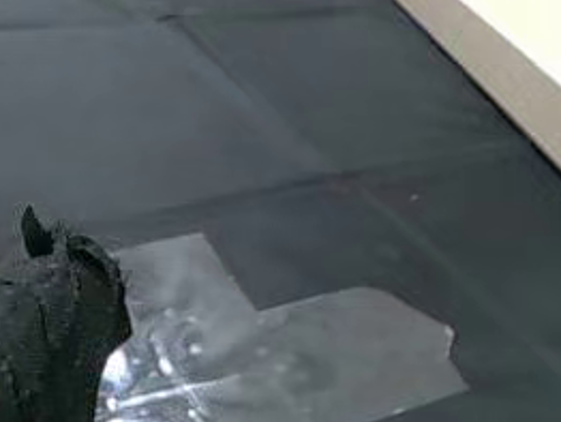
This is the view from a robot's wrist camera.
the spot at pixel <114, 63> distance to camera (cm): 43.0
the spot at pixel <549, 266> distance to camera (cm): 30.6
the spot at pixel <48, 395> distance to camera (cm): 8.2
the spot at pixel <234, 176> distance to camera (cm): 34.4
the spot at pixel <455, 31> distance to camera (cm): 47.5
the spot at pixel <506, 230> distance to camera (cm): 32.7
